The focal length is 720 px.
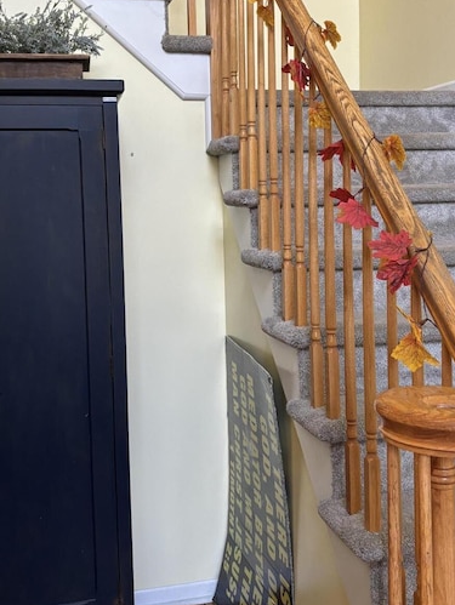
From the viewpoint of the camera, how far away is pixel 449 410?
37.8 inches

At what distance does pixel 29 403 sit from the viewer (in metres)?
2.06

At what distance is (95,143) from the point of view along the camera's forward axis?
2001 millimetres

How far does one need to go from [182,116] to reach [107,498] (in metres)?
1.30

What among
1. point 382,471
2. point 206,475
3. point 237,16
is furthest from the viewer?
point 206,475

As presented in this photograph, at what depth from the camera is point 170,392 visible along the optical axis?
2.66 meters

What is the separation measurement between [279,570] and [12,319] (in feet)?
3.60

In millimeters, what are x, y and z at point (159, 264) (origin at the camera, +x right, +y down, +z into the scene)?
(-246, -138, 2590)

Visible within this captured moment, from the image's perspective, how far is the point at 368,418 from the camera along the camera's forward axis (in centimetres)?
153

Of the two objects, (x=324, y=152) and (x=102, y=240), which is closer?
(x=324, y=152)

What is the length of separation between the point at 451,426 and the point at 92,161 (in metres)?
1.38

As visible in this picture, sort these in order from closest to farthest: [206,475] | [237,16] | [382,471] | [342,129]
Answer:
[342,129]
[382,471]
[237,16]
[206,475]

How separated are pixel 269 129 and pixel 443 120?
1.29m

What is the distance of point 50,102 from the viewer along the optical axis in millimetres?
1950

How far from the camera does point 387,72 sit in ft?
11.9

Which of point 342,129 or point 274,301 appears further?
point 274,301

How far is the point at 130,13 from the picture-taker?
2.40 m

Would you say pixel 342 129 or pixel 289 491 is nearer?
pixel 342 129

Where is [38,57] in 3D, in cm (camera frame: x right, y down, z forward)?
(-55, -71, 203)

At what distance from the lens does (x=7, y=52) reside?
2.05 metres

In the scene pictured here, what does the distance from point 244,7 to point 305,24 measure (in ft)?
1.93

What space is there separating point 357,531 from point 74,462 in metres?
0.89

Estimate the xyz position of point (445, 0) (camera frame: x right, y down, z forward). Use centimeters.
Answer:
(97, -134, 309)
